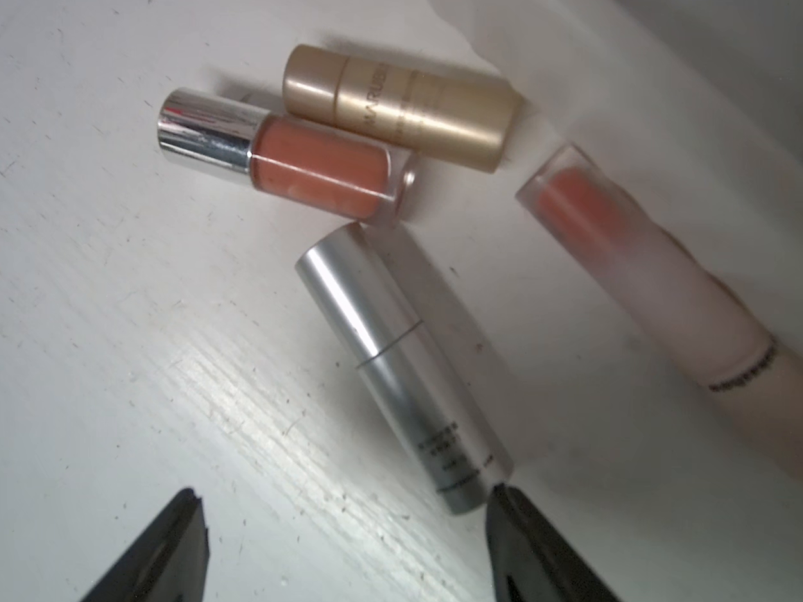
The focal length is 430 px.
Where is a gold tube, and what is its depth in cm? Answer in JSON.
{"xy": [443, 116], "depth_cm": 11.5}
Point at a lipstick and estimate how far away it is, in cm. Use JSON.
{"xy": [674, 298], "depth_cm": 10.7}
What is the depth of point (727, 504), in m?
0.113
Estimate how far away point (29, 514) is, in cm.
15.9
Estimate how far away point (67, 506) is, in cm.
15.6
